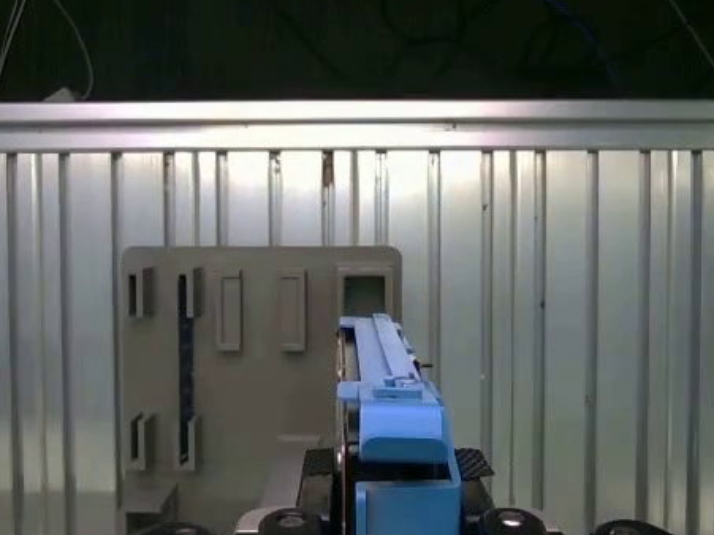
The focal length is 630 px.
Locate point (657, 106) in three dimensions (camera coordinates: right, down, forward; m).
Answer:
(0.225, -0.120, 0.464)

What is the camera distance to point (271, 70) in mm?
1284

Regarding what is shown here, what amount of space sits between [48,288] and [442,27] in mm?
1036

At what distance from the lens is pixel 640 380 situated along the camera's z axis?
48.0cm

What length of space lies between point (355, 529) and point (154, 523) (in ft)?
1.242

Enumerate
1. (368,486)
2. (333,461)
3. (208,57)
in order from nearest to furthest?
(368,486) → (333,461) → (208,57)

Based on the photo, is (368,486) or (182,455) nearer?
(368,486)

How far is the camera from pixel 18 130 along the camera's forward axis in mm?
465

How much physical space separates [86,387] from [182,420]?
89mm

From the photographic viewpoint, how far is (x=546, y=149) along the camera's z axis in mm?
469

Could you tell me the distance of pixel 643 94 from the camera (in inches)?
50.80

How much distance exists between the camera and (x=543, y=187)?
47.4 centimetres

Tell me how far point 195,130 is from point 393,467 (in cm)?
39.0

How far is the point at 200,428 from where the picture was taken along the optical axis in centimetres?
47.1

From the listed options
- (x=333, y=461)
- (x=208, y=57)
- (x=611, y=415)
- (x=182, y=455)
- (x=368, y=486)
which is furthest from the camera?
(x=208, y=57)

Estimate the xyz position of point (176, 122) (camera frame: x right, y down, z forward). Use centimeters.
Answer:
(-13.6, -10.9, 46.6)

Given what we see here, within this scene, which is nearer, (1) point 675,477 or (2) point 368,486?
(2) point 368,486

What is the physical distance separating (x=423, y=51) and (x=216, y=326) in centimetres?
98.7

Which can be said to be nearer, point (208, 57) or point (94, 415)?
point (94, 415)

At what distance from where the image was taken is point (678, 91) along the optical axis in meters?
1.290

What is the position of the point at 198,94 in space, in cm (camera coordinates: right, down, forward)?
(-33.0, -36.2, 129.0)

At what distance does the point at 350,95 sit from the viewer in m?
1.291

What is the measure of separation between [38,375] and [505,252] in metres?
0.367
